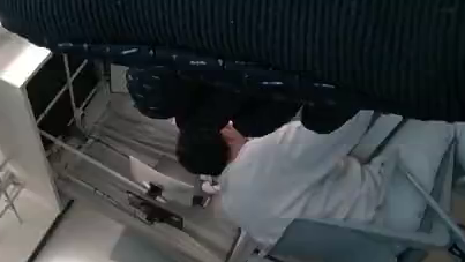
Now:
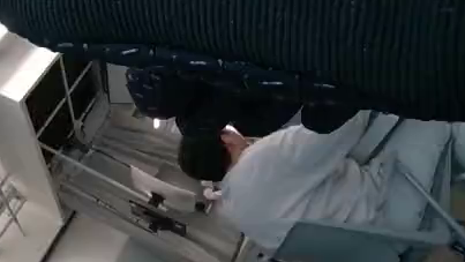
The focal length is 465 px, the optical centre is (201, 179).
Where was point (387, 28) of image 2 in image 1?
on the gripper
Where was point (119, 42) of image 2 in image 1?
on the gripper
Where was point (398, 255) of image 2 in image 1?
[395, 256]
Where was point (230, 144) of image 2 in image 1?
[229, 138]
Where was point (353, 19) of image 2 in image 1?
on the gripper
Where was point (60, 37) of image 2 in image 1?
on the gripper
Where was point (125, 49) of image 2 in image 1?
on the gripper
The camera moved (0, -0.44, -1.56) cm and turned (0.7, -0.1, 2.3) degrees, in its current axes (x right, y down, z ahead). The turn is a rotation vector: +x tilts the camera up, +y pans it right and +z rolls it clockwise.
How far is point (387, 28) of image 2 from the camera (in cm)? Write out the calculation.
Match in image 1: it moves with the camera, so can't triangulate
Depth ≈ 6.6 cm
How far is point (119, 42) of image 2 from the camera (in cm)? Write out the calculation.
Match in image 1: it moves with the camera, so can't triangulate
Depth ≈ 8.2 cm
